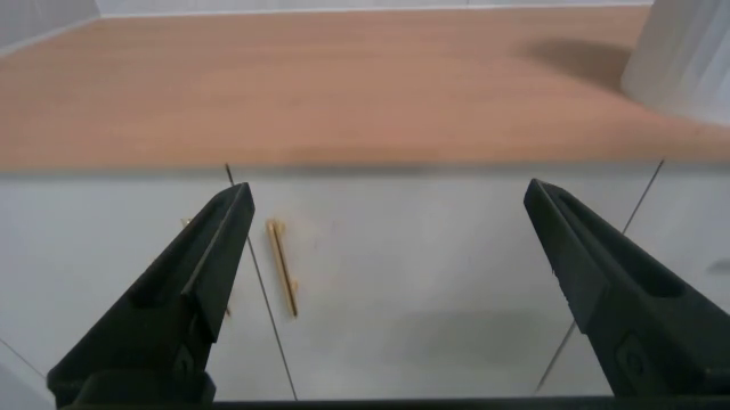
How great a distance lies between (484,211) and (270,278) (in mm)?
234

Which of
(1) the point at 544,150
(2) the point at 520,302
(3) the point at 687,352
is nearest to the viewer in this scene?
(3) the point at 687,352

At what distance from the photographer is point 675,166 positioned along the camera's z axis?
0.320m

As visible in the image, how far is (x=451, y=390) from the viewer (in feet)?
1.978

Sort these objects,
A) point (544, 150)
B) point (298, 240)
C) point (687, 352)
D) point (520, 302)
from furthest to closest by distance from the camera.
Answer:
point (520, 302) → point (298, 240) → point (544, 150) → point (687, 352)

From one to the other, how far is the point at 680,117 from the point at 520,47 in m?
0.252

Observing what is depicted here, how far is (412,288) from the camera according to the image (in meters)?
0.424

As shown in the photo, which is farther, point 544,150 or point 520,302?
point 520,302

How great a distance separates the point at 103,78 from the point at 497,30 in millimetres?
575

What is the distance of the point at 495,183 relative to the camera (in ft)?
1.066

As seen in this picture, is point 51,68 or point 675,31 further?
point 51,68

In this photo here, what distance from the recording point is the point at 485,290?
42.9cm

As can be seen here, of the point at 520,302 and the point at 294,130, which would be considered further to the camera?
the point at 520,302

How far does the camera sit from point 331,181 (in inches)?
12.62

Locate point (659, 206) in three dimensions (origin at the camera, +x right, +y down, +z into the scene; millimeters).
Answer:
(286, -1, 351)

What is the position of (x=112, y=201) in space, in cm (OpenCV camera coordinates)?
(-22.3, -0.6, 33.1)

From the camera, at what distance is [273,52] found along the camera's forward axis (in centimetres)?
51.1

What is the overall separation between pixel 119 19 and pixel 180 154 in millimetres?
669

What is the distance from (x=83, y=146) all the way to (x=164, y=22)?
0.548 meters

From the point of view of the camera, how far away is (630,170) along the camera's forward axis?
1.046 feet

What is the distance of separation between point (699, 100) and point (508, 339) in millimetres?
344

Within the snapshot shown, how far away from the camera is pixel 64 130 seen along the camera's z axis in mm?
321

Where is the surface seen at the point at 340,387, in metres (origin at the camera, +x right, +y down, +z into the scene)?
(-0.034, 0.289, 0.593)
